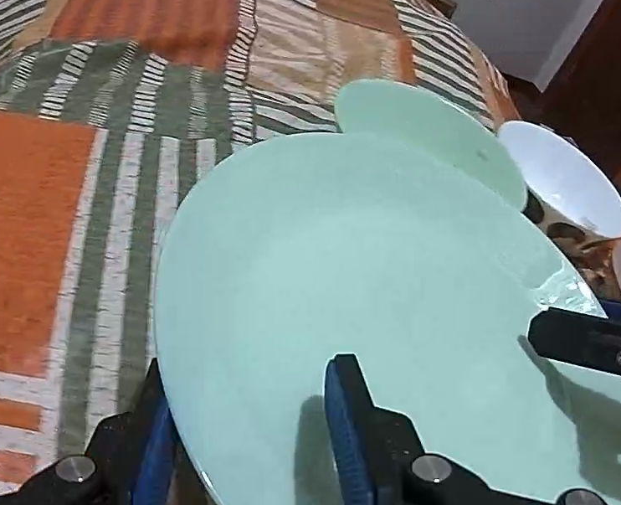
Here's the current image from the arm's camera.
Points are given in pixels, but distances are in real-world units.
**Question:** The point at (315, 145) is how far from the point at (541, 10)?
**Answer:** 240.5cm

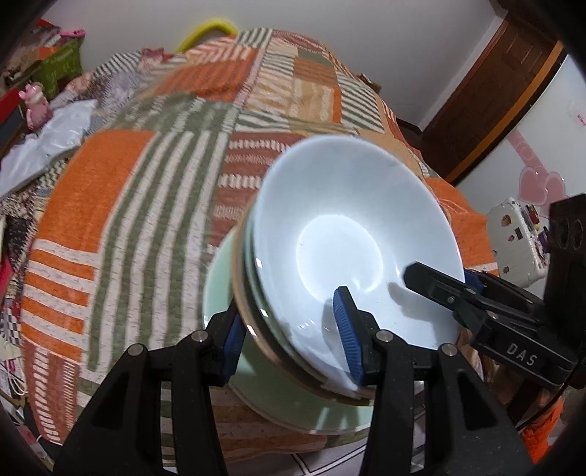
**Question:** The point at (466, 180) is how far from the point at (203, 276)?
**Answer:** 154.7cm

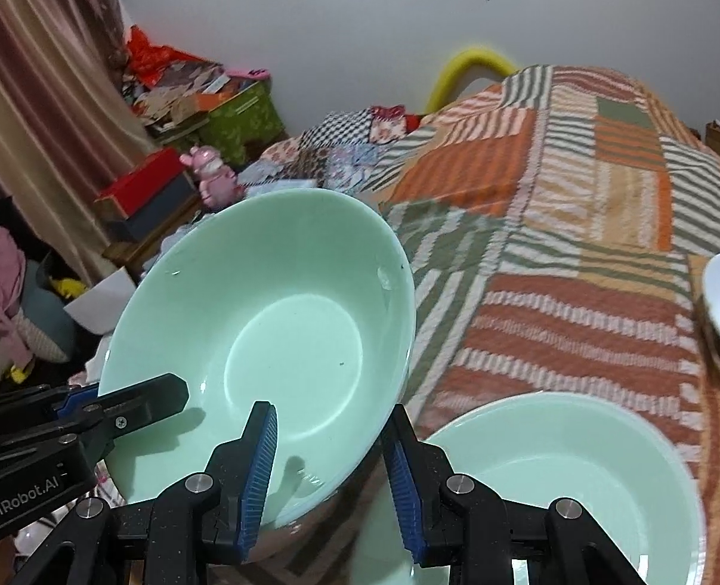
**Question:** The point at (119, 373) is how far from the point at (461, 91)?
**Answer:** 162.4cm

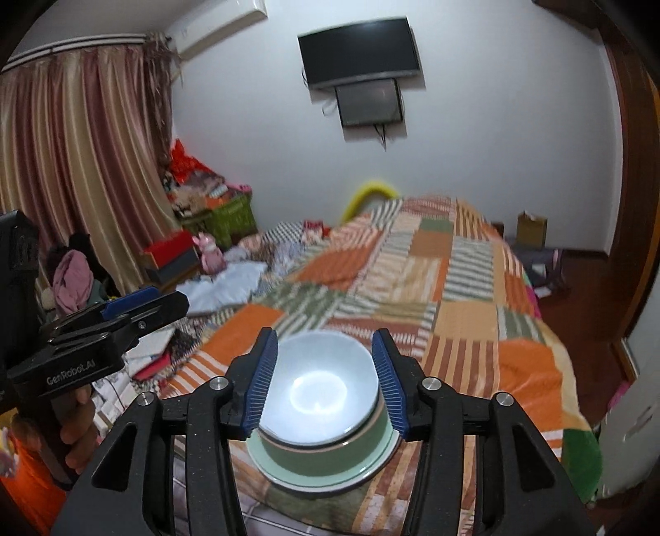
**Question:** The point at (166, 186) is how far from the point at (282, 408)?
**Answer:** 214.8cm

